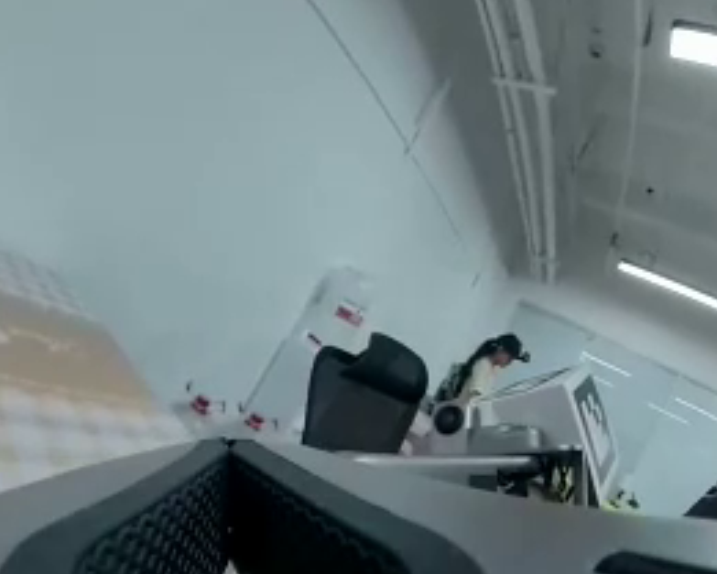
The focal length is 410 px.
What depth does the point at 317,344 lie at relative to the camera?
2123 mm

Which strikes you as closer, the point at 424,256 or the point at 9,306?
the point at 9,306

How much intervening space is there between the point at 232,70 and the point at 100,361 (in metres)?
1.12

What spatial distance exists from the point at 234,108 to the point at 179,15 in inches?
15.72

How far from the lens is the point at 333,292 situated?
220.5 cm

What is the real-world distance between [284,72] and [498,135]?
2487 mm

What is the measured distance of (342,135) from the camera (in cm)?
192.8

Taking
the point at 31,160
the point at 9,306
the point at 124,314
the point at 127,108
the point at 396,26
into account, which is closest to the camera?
the point at 9,306

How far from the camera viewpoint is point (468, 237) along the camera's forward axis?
369.7 centimetres

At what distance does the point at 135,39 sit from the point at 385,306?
2291 millimetres

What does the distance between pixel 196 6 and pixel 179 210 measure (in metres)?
0.72

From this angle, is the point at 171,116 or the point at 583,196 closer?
the point at 171,116

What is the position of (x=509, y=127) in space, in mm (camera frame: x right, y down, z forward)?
(1063, -1041, 2762)

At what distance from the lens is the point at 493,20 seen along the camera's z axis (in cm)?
193.2

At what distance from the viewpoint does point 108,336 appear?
0.85m

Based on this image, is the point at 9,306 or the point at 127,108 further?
the point at 127,108

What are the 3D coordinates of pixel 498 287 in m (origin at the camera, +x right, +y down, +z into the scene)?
(1.627, 0.016, 4.985)

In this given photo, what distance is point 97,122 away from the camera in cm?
100.0

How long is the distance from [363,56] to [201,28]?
91.4 centimetres

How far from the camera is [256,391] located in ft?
6.93

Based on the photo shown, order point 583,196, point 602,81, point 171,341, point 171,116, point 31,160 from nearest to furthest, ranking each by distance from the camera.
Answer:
point 31,160
point 171,116
point 171,341
point 602,81
point 583,196

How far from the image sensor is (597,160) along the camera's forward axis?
4039 mm

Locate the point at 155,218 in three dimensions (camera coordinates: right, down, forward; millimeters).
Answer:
(-692, -232, 1293)
